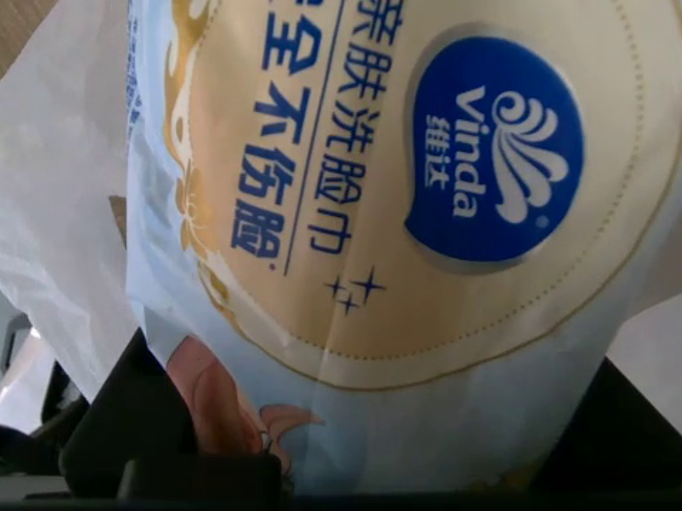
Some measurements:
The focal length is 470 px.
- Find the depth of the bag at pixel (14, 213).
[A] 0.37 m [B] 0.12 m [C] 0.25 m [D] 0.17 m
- B
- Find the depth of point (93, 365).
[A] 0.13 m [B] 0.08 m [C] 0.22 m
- A
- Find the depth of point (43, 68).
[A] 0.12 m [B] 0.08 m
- A
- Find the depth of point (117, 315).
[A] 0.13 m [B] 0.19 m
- A
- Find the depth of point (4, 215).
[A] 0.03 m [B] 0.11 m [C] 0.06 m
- B
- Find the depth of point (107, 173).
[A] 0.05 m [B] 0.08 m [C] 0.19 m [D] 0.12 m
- D
